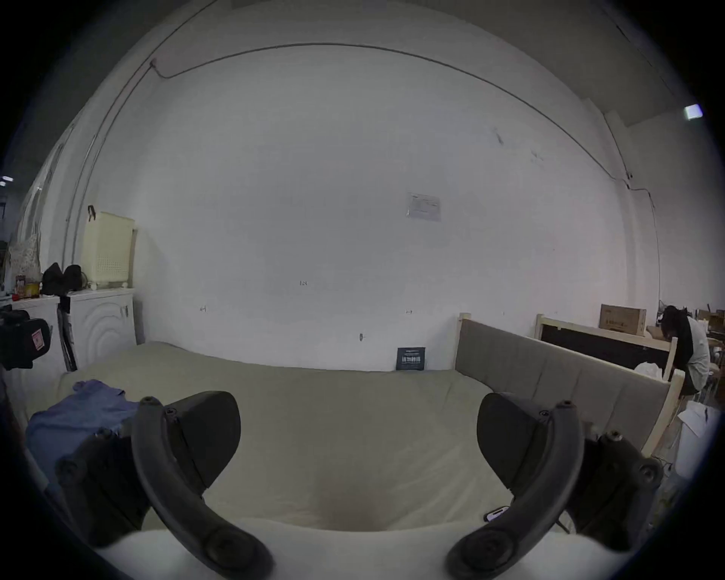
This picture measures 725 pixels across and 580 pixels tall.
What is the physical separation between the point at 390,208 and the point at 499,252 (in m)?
0.812

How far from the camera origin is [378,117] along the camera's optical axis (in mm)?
1143

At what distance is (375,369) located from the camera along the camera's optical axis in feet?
3.932

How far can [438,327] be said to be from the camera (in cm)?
123.4

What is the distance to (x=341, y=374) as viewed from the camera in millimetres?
1066

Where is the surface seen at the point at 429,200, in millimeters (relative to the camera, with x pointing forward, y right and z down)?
(1202, 408, -550)

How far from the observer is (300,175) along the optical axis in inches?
43.94

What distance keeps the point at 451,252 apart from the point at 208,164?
1715 millimetres

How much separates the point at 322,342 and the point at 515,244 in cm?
148.6

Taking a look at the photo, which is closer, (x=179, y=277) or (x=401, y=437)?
(x=401, y=437)

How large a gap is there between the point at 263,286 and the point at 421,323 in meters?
0.930

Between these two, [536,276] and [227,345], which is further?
[536,276]

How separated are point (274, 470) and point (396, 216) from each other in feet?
4.127

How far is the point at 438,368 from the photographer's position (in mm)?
1243

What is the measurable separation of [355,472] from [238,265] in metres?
1.144

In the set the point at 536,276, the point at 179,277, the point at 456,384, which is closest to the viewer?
the point at 456,384

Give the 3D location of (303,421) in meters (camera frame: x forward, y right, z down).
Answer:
(0.623, -0.201, 0.445)

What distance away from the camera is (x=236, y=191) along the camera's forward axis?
107.4cm

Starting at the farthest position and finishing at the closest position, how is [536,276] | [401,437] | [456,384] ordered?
1. [536,276]
2. [456,384]
3. [401,437]

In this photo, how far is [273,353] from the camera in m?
1.126

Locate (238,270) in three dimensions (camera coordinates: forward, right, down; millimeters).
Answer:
(1095, -708, -114)

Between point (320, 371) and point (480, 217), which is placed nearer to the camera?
point (320, 371)

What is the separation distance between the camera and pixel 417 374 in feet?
3.641
